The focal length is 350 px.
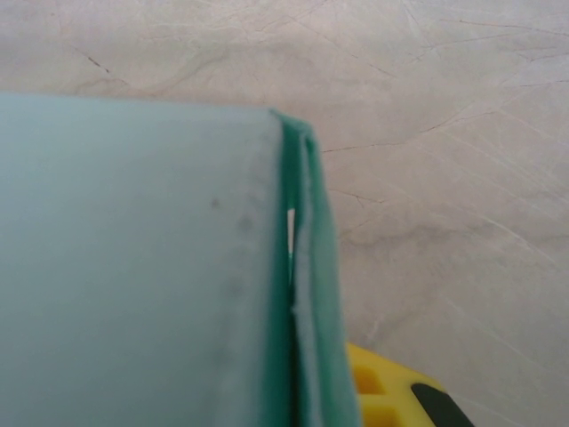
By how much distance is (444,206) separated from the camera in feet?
0.42

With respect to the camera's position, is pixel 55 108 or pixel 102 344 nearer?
pixel 102 344

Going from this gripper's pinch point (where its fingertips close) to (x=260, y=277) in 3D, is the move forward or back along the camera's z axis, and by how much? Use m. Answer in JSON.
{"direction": "forward", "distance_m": 0.020}

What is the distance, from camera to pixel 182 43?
0.17 metres

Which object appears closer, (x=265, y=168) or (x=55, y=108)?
(x=265, y=168)

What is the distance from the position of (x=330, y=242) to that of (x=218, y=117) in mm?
74

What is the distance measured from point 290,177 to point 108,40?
12.8cm

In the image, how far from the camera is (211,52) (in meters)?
0.17

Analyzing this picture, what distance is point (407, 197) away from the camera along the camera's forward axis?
0.432 feet

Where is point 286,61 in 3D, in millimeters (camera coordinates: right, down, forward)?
(3, -71, 162)

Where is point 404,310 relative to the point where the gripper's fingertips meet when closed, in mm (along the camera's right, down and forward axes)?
(40, -3, 24)

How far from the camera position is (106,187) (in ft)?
0.46

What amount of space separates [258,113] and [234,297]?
8.2 cm

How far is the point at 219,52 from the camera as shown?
0.556ft

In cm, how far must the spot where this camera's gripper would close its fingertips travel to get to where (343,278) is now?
3.9

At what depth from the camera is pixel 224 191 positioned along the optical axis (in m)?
0.13

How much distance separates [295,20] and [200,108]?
0.220ft

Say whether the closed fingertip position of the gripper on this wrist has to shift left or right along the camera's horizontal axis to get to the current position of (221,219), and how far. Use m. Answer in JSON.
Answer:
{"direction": "left", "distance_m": 0.023}

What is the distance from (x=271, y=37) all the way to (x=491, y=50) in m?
0.10

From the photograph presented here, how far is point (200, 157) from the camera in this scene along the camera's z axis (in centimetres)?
14.3

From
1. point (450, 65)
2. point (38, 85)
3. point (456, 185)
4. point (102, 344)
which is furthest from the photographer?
point (38, 85)

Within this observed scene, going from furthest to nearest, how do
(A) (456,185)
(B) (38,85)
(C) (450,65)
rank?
1. (B) (38,85)
2. (C) (450,65)
3. (A) (456,185)

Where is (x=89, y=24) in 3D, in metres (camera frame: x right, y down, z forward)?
(-0.103, -0.103, 0.187)

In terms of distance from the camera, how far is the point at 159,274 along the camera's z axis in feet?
0.38

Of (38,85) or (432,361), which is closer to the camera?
(432,361)

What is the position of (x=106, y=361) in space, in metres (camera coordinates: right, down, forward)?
(-0.052, 0.044, 0.104)

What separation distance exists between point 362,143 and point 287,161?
31 mm
